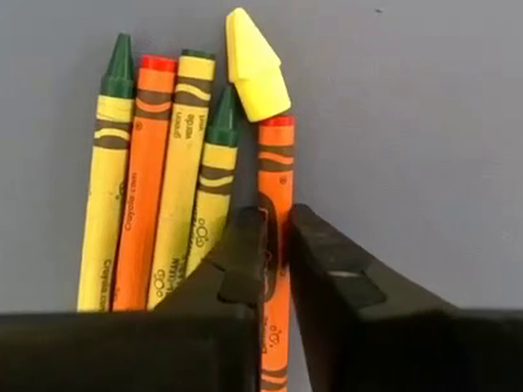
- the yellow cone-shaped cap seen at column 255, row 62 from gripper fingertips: 0.044m
